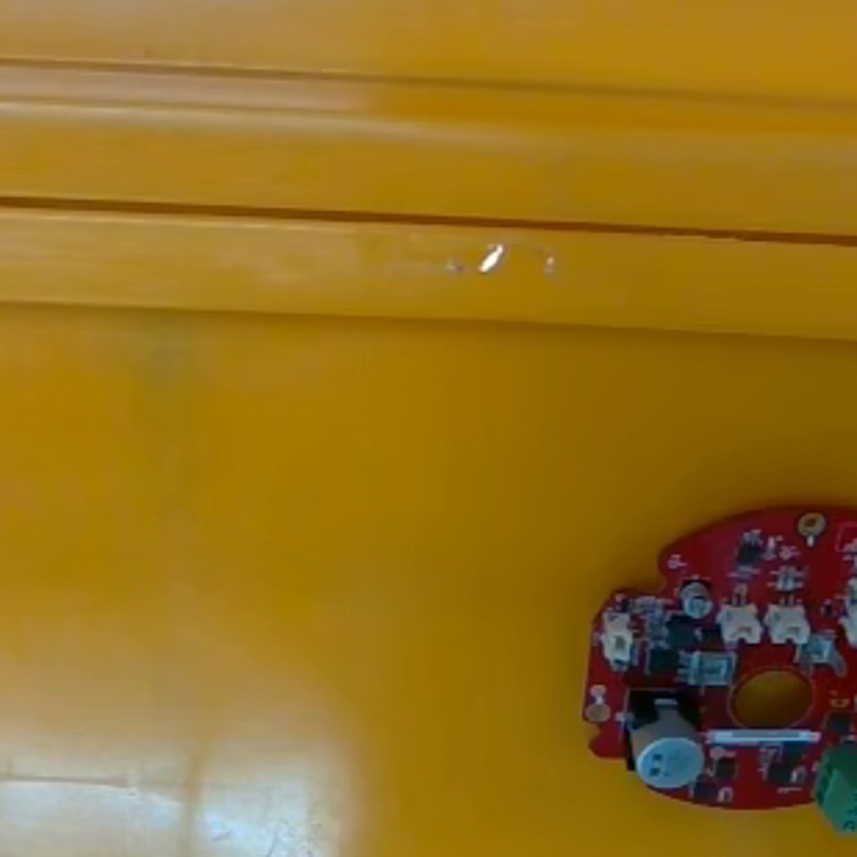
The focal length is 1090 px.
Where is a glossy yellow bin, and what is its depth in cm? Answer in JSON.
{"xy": [248, 237], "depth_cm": 17.2}
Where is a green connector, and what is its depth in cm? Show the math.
Position in the image: (844, 783)
Edge pixels: (844, 741), (844, 830)
Size in pixels = 830 − 741 = 89 px
Real size ≈ 2.1 cm
Distance from the camera = focal length × real size / size in pixels = 1090 × 2.1 / 89 = 25.7 cm
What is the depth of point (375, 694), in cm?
27.3
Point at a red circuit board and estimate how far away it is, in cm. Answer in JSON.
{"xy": [786, 569], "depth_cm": 24.7}
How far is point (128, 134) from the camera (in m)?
0.17
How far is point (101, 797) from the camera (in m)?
0.28
